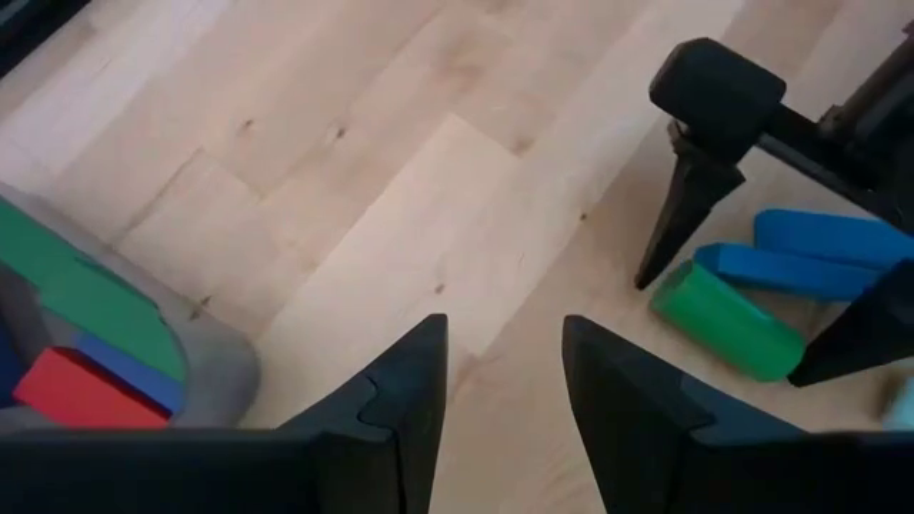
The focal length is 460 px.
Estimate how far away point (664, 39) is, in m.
0.271
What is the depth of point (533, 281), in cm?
23.8
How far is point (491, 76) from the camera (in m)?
0.262
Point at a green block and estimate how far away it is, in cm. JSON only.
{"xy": [696, 300], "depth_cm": 21.3}
